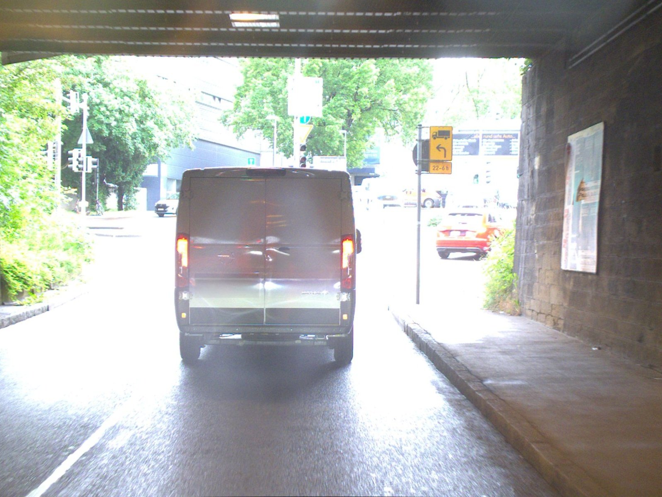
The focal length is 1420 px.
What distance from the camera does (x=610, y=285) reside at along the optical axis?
16871 mm

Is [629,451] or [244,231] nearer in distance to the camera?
[629,451]

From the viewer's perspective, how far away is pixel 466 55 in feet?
75.0

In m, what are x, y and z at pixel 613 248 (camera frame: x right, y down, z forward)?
(3.32, 0.00, 16.76)

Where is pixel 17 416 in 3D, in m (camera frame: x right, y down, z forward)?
(-2.54, 1.35, 11.42)

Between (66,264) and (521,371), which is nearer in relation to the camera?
(521,371)

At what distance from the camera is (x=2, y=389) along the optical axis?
13.5 m

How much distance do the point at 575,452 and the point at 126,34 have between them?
13880 millimetres

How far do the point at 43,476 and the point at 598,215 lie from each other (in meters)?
10.3

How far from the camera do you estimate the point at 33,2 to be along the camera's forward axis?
18.4 m

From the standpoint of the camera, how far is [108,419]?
1157cm

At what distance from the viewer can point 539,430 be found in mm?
9975

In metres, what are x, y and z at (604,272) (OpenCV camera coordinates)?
(3.27, 0.29, 17.05)

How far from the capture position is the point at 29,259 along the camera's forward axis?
2476 centimetres

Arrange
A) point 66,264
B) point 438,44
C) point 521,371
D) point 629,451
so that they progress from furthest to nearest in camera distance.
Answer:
1. point 66,264
2. point 438,44
3. point 521,371
4. point 629,451

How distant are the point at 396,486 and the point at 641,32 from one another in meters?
8.48

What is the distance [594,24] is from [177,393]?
8830 mm

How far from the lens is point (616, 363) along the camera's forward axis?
14862mm

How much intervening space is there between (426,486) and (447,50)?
15.1 metres

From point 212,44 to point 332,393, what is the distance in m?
9.26

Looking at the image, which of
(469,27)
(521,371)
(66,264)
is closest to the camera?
(521,371)

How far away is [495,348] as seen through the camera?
1674 centimetres
